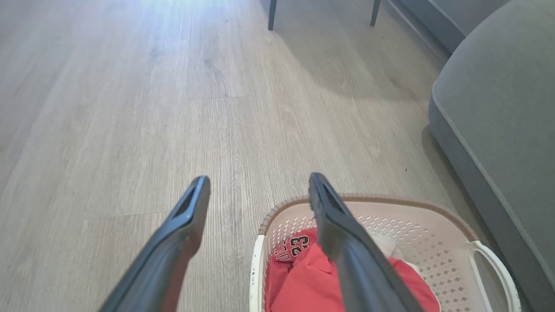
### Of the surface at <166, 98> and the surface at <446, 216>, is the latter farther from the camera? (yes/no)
No.

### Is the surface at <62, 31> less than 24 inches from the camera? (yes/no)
No.

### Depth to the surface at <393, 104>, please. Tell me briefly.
27.5 inches or so.

